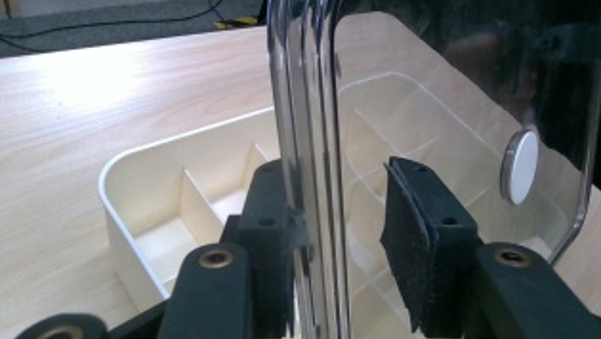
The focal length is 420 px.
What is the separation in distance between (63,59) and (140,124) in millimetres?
96

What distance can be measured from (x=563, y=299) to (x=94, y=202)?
289 mm

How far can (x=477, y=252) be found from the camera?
7.0 centimetres

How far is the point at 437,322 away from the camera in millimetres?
75

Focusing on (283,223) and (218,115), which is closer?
(283,223)

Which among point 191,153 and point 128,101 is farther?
point 128,101

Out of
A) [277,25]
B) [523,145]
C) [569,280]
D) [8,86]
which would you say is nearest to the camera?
[277,25]

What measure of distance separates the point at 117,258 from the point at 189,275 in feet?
0.649

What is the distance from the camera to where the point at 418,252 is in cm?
7.6

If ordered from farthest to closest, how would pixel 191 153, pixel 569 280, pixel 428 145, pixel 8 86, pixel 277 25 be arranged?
pixel 569 280 > pixel 8 86 > pixel 191 153 > pixel 428 145 > pixel 277 25

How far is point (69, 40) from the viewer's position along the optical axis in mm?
1286

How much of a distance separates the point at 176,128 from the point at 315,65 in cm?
29.8

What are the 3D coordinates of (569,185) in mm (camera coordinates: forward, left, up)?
(304, -199, -12)

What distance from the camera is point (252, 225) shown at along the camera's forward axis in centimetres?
7.6

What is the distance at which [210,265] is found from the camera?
68 millimetres

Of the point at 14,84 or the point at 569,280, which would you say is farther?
the point at 569,280

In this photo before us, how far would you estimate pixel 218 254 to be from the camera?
71 millimetres

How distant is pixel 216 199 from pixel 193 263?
248 mm

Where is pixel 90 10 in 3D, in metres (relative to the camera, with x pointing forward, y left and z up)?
(1.417, 0.724, 0.549)

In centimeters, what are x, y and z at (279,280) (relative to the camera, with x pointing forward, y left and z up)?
(7.6, 0.4, -2.0)

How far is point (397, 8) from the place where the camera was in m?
0.132

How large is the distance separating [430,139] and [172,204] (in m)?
0.182

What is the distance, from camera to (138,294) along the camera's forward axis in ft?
0.743
